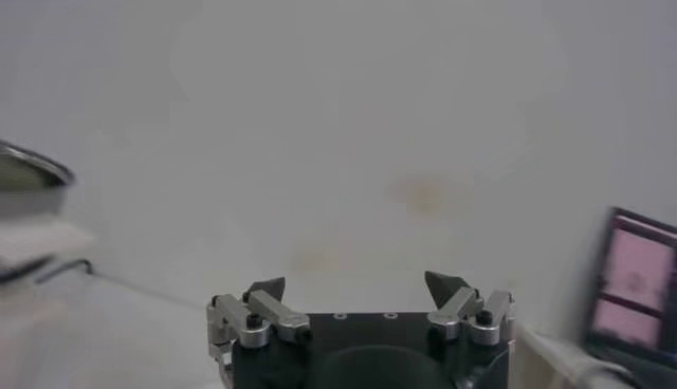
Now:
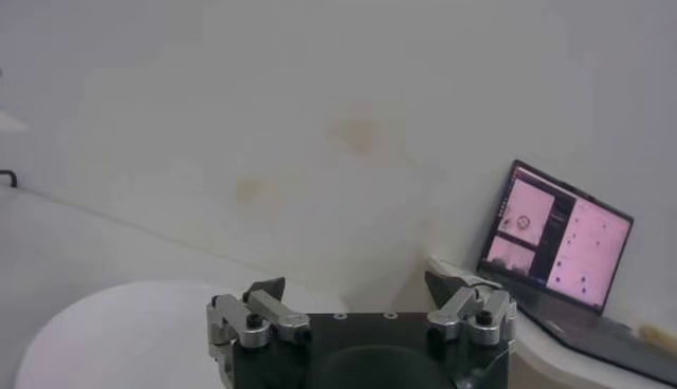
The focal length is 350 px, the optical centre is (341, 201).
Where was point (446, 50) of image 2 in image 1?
[516, 96]
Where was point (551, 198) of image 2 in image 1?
[669, 250]
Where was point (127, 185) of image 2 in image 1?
[191, 266]
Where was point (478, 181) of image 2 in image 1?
[570, 235]
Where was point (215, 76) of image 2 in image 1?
[274, 150]
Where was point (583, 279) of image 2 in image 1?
out of view
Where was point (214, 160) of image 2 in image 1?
[275, 234]
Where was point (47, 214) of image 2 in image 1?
[116, 302]
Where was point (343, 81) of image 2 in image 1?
[405, 141]
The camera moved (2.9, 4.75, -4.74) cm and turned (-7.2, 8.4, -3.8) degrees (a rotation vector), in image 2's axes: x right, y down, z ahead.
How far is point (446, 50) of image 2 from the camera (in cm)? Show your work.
In image 1: (516, 96)
Lens distortion: small
With the camera's turn undone = (516, 96) rotated by (7.2, -8.4, 3.8) degrees = (470, 64)
Shift in x = 470 - 446 = 24 px
Pixels from centre = 470 - 341 = 129 px
Depth = (focal length * move right - pixels from centre * move ahead) / shift = (350 * 2.9 - 129 * (-4.74)) / 24 = (1015 - (-611.46)) / 24 = 1626.46 / 24 = 67.8 cm
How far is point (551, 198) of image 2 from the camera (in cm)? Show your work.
In image 1: (669, 250)
Lens distortion: small
With the camera's turn undone = (669, 250) rotated by (7.2, -8.4, 3.8) degrees = (579, 220)
Shift in x = 579 - 551 = 28 px
Pixels from centre = 579 - 341 = 238 px
Depth = (focal length * move right - pixels from centre * move ahead) / shift = (350 * 2.9 - 238 * (-4.74)) / 28 = (1015 - (-1128.12)) / 28 = 2143.12 / 28 = 76.5 cm
